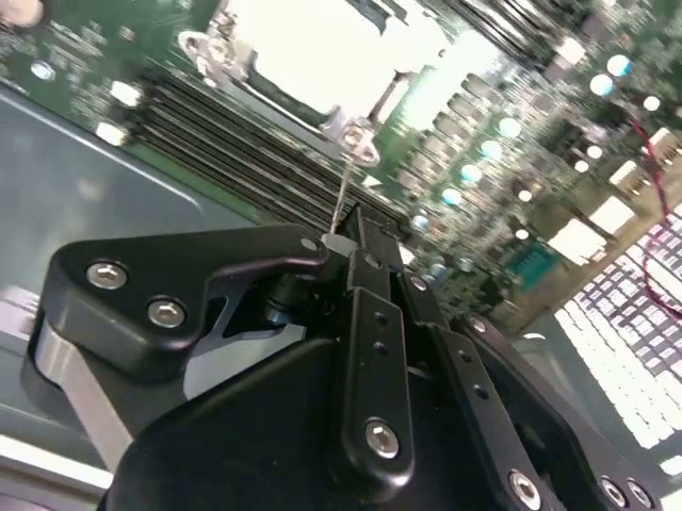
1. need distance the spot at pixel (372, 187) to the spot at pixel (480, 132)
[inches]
approx. 2.3 inches
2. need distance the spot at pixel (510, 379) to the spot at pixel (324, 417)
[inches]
approx. 2.2 inches
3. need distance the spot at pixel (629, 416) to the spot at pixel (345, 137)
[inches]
approx. 6.5 inches
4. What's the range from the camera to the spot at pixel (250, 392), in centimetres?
approx. 7.0 centimetres
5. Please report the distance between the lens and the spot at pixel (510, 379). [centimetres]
approx. 10.6 centimetres
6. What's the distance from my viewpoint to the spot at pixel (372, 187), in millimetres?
approx. 219 millimetres
